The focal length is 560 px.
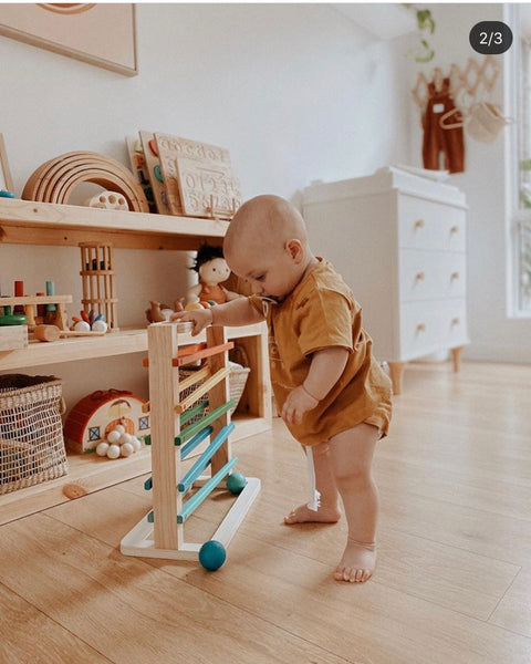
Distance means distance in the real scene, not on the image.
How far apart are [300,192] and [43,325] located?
140 cm

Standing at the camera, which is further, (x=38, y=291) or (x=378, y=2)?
(x=378, y=2)

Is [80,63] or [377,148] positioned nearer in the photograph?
[80,63]

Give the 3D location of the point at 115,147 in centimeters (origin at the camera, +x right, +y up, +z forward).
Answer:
(-43, 53, 160)

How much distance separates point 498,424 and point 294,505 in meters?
0.86

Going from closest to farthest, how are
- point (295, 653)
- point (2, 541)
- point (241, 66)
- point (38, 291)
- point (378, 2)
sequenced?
point (295, 653), point (2, 541), point (38, 291), point (241, 66), point (378, 2)

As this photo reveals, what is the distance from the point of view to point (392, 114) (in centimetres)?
294

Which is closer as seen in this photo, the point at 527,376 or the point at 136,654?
the point at 136,654

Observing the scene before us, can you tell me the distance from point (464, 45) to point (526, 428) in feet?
7.20

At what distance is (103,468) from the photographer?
1.27 m

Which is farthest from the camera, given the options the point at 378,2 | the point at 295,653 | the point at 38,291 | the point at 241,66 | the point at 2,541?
the point at 378,2

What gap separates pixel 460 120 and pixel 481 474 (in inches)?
89.2

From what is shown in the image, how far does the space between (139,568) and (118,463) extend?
44 centimetres

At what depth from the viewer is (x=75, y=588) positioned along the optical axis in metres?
0.83

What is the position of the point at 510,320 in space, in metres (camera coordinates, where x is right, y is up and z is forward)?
(1.27, 0.06, 2.89)

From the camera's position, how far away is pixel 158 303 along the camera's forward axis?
155cm

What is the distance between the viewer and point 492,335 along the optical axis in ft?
9.68

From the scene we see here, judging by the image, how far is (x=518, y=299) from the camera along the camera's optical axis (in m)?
3.04

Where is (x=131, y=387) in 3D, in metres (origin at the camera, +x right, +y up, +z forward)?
(-0.40, -0.17, 1.65)

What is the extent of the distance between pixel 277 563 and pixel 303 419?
23 centimetres

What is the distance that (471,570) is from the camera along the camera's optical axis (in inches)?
33.8

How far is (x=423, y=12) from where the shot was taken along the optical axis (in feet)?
8.91

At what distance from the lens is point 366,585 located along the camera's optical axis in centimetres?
82
